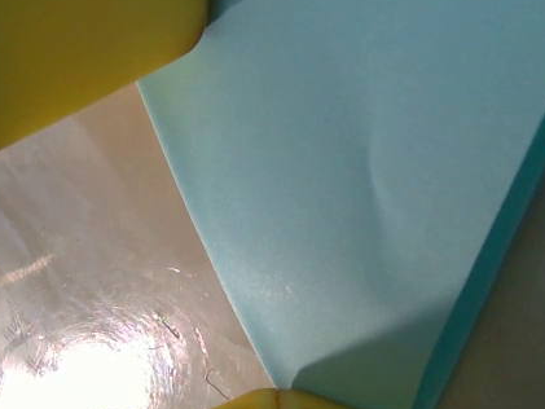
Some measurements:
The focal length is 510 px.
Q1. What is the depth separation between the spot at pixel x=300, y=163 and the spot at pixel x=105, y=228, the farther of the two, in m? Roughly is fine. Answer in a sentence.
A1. It's 0.04 m deeper.

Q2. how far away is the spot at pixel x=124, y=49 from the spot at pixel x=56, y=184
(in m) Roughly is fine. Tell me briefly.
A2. About 0.07 m, straight-line.

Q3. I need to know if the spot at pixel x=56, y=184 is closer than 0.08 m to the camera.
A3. No.

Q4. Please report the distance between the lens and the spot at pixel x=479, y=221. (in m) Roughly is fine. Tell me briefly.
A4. 0.06 m from the camera.

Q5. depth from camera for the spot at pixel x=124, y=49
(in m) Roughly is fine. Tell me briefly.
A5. Roughly 0.07 m from the viewpoint.

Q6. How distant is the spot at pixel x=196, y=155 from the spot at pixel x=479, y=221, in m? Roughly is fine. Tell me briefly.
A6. Looks like 0.05 m.

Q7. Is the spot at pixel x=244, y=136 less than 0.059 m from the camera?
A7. No.

